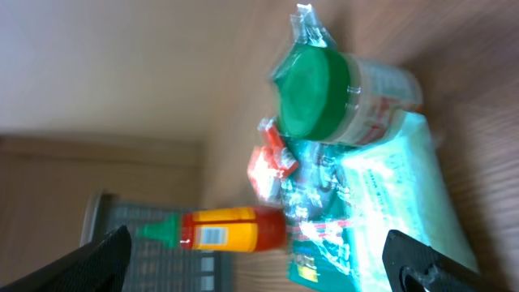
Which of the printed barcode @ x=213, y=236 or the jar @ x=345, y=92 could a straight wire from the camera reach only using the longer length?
the printed barcode
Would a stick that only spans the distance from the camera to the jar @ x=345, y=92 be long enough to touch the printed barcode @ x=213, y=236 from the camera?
no
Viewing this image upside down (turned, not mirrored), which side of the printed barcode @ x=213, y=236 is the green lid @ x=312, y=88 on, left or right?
left
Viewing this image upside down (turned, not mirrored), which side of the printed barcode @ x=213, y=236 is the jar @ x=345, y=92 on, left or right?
left
